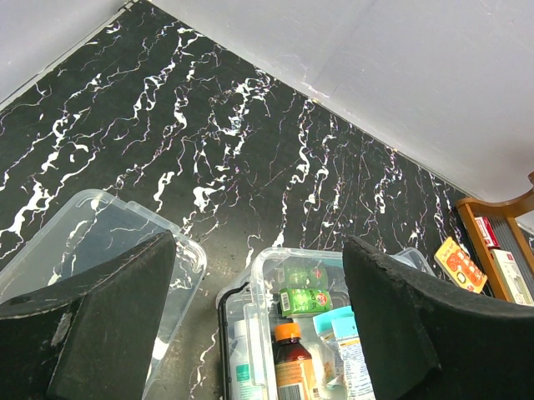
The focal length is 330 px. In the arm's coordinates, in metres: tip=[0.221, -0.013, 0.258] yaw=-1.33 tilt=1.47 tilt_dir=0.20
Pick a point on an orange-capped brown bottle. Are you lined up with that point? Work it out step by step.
Orange-capped brown bottle: pixel (294, 364)
Spot straight below the gripper: (153, 340)
Gap right in the picture: about 0.141 m
Gap up in the picture: about -0.018 m
Picture right, in the arm's axes = (cos(yaw), sin(yaw)) = (cos(-1.33), sin(-1.33)) = (0.238, -0.971)
Picture up, in the arm's axes = (-sin(yaw), cos(yaw)) = (0.971, 0.238)
Move = gap right * picture right + gap up * picture up = 0.141 * (0.238, -0.971) + (-0.018) * (0.971, 0.238) = (0.016, -0.141) m
Goal = tip + move = (0.221, -0.013) + (0.016, -0.141) = (0.237, -0.154) m
Length of the move = sqrt(0.016^2 + (-0.141)^2) = 0.142 m
Lined up (within 0.02 m)? 0.142 >= 0.02, so no
